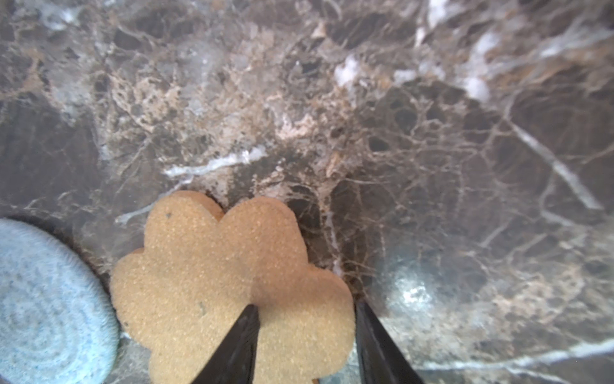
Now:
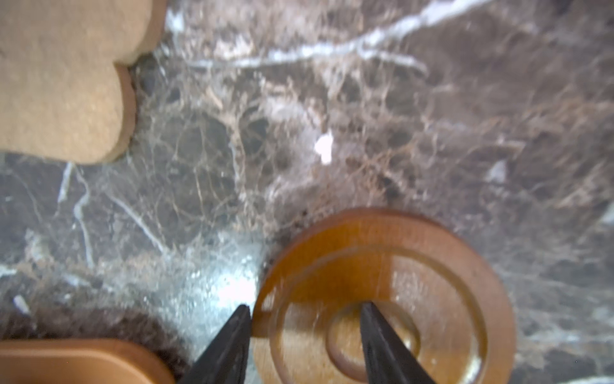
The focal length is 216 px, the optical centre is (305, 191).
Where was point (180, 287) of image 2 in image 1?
out of view
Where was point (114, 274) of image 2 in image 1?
out of view
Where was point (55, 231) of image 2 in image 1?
out of view
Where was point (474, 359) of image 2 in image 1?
out of view
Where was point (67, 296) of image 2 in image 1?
out of view
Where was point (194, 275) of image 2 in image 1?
out of view
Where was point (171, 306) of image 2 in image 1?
out of view
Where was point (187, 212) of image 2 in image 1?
out of view
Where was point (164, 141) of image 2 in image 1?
out of view
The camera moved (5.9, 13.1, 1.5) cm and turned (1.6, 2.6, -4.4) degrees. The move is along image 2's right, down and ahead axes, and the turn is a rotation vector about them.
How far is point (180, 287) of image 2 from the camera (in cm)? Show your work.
Same point in image 1: out of view, so can't triangulate
Estimated depth ≈ 10.9 cm
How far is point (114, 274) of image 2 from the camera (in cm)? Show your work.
Same point in image 1: out of view, so can't triangulate
Estimated depth ≈ 11.2 cm
